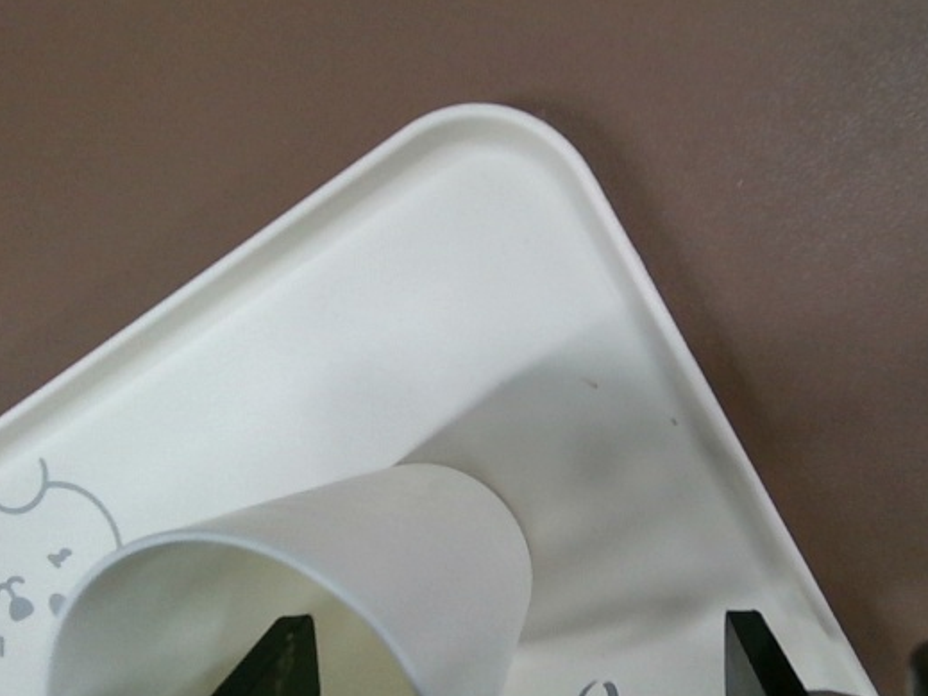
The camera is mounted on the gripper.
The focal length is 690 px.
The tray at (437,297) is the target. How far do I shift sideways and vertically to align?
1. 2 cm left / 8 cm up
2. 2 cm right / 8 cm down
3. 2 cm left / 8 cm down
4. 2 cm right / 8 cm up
1. 2 cm left / 8 cm up
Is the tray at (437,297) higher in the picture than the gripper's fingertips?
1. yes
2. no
1. yes
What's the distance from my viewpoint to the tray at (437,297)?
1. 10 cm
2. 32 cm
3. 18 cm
3. 18 cm
